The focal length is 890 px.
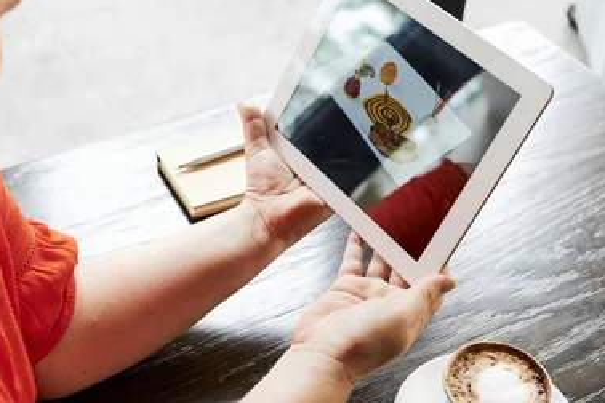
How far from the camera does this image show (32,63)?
96.6 inches

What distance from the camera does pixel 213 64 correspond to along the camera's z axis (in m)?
2.49

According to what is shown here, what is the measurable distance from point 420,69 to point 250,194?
235 mm

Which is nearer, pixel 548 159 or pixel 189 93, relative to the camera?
pixel 548 159

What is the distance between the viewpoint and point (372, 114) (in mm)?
880

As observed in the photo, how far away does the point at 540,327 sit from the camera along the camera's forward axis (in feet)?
2.92

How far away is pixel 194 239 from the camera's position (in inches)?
36.2

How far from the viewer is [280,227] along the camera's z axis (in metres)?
0.93

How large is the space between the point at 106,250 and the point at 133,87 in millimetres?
1522

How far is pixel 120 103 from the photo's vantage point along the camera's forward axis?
2.37 metres

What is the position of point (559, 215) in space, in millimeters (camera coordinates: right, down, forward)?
(290, 16, 1021)

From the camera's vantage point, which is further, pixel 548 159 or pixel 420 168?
pixel 548 159

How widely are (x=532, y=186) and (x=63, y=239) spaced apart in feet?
1.78

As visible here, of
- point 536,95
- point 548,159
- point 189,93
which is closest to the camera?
point 536,95

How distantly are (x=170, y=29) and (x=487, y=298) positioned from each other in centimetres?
184

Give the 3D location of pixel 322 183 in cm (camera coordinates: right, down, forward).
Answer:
(2, -2, 93)

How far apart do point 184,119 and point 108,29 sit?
152 cm

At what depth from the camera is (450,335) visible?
0.88m

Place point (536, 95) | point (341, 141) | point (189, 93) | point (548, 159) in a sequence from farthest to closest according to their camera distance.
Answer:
point (189, 93), point (548, 159), point (341, 141), point (536, 95)

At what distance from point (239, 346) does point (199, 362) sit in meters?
0.04

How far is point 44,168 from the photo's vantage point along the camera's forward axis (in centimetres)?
105

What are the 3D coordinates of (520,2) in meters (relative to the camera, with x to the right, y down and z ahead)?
(0.64, -0.58, 2.64)

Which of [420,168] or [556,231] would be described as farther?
[556,231]
